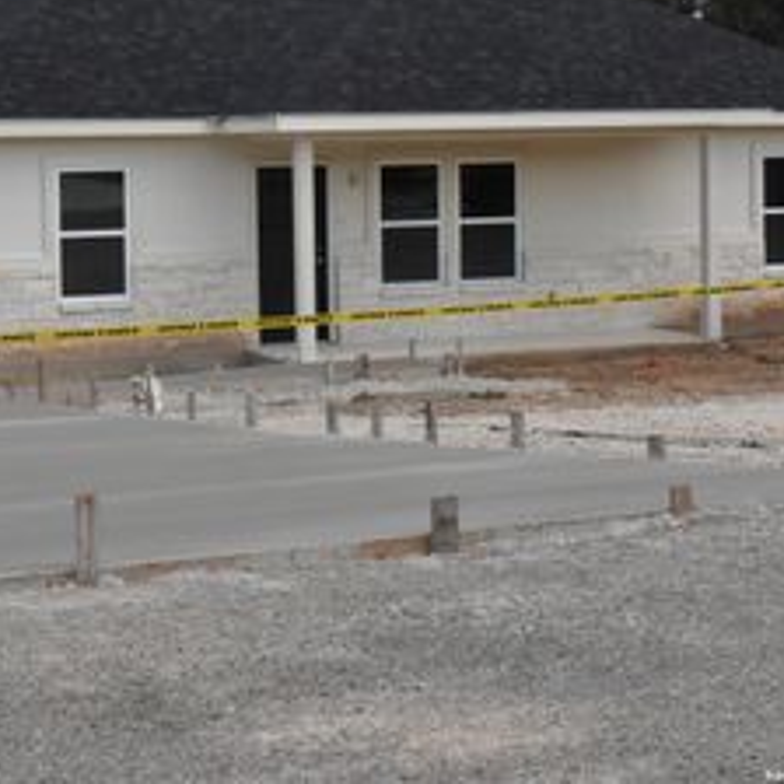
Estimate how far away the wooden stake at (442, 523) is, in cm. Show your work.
Endpoints: (444, 494), (444, 553)
True size ≈ 32.0 cm
Size in pixels = 553 - 494 = 59 px
Focal length ≈ 2070 px
Distance from the camera = focal length * true size / size in pixels = 2070 * 32.0 / 59 = 1122.7 cm
